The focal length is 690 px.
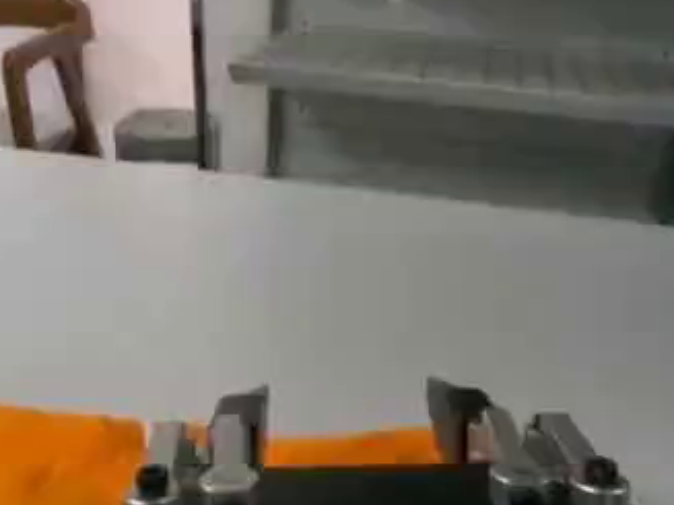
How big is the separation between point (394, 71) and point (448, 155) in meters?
0.389

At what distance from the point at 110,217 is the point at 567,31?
4.040 feet

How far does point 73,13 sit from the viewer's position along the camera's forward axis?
5.602ft

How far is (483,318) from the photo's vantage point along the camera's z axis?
16.28 inches

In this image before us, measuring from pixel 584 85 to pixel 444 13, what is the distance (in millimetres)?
402

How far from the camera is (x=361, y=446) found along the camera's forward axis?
29.1cm

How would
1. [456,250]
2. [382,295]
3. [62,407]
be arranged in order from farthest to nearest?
[456,250], [382,295], [62,407]

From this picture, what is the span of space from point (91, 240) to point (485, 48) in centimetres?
118.0

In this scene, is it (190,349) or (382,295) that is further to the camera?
(382,295)

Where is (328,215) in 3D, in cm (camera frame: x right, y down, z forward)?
(-0.6, -2.9, 54.1)

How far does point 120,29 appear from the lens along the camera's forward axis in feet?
6.382

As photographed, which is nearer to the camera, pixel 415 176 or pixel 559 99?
pixel 559 99

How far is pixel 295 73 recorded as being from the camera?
127.2 cm

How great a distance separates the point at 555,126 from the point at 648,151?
208 mm

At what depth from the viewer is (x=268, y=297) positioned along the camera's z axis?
1.397 feet

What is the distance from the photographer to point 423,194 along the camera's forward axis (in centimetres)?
167.4

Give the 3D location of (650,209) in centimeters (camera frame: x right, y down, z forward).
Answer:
(71.7, -9.9, 155.6)

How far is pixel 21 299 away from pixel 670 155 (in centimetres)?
143.4

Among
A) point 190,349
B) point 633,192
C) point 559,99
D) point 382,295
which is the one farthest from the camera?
point 633,192

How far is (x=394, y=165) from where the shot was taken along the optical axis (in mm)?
1658

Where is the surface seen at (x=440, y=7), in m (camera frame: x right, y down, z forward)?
(0.225, -0.534, 1.494)

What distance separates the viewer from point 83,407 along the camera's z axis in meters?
0.327

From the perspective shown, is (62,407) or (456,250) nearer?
(62,407)
